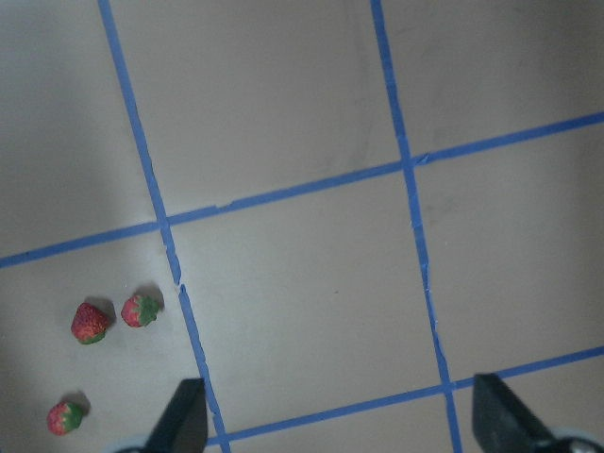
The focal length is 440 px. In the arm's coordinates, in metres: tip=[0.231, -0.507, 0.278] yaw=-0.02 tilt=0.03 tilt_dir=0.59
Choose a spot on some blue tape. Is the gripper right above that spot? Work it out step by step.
Blue tape: at (190, 318)
Spot straight below the gripper: (311, 261)
Error right in the image ≈ -0.123 m
Error up in the image ≈ -0.055 m
Image right, in the arm's axes = (cos(yaw), sin(yaw)) = (cos(-0.02), sin(-0.02)) = (1.000, -0.020)
Image up, in the arm's axes = (-sin(yaw), cos(yaw)) = (0.020, 1.000)
Move = error right × image right + error up × image up = -0.123 × (1.000, -0.020) + (-0.055) × (0.020, 1.000) = (-0.124, -0.053) m
Goal = tip + move = (0.231, -0.507) + (-0.124, -0.053) = (0.107, -0.560) m
Distance to move = √((-0.124)² + (-0.053)²) = 0.135 m
Lined up (within 0.02 m)? 0.135 ≥ 0.02, so no
